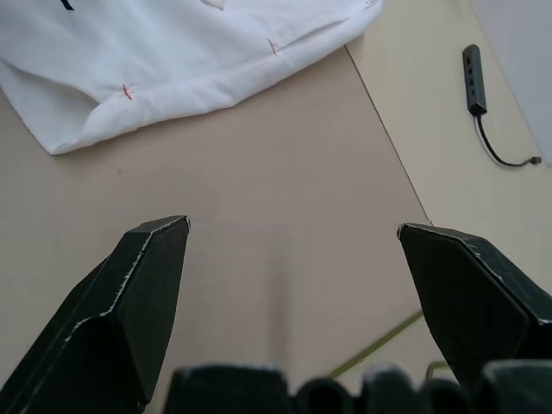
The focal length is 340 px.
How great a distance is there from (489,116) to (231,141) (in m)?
0.410

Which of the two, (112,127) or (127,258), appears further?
(112,127)

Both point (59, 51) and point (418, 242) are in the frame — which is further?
point (59, 51)

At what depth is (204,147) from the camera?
20.8cm

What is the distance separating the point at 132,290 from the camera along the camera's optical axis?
0.061 m

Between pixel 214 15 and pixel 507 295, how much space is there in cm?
23.0

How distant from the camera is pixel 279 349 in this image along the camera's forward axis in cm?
20.5

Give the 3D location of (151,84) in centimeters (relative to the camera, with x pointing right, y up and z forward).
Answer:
(-7.0, 7.1, 19.7)

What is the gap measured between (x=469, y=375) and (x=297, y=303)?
0.157 metres

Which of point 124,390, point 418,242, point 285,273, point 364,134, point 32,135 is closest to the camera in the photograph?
point 124,390

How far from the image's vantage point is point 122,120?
0.589 feet

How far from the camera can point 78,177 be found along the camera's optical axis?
0.165 m

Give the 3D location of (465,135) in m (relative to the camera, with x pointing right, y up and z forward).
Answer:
(0.233, 0.084, 0.406)

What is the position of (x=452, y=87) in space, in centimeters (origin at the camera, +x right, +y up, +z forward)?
(22.7, 14.8, 42.4)

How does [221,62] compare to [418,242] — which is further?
[221,62]

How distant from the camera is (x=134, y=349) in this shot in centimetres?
6.0

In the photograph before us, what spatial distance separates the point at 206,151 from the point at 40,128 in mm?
85

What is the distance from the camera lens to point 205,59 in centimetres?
22.1

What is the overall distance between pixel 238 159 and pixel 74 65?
103 millimetres

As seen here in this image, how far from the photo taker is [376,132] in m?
0.321

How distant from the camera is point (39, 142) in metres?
0.161

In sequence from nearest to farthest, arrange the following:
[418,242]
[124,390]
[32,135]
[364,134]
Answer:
[124,390] → [418,242] → [32,135] → [364,134]

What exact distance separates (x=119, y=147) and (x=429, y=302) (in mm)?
164
